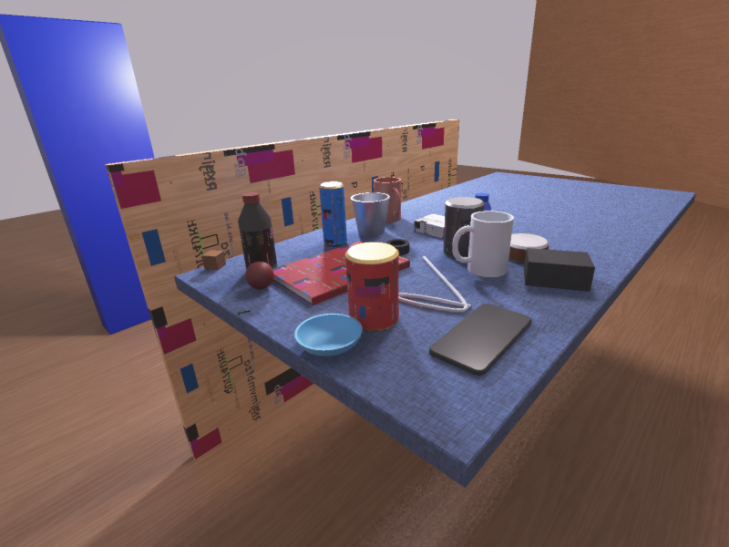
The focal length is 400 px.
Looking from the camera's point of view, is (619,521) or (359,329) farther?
(619,521)

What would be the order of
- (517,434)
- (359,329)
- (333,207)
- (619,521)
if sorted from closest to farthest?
(359,329) → (333,207) → (619,521) → (517,434)

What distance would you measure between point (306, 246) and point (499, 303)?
44.8 cm

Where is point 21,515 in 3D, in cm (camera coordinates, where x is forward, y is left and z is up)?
(101.3, 87.3, -61.5)

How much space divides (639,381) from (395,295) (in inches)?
50.21

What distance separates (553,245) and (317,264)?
1.634 feet

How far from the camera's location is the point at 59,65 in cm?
142.4

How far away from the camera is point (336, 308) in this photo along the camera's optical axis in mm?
630

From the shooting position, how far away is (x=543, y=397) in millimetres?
1329

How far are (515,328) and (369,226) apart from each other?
0.47 meters

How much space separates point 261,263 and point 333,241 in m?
0.23

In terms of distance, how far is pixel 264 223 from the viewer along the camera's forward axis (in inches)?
28.38

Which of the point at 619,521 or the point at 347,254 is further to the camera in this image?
the point at 619,521

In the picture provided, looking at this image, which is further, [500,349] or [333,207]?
[333,207]

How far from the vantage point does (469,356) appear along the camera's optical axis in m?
0.49

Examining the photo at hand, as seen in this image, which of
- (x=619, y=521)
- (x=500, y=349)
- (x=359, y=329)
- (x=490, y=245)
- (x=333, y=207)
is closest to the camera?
(x=500, y=349)

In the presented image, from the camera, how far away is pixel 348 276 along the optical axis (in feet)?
1.80

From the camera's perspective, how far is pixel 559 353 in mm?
504

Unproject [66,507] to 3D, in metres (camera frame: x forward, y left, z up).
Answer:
(1.029, 0.769, -0.604)

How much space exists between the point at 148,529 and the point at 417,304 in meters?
0.91

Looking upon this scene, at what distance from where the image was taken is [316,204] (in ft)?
4.02

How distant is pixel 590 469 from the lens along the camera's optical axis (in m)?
1.07

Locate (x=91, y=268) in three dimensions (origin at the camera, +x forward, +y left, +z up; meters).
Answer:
(1.663, 1.139, 0.021)
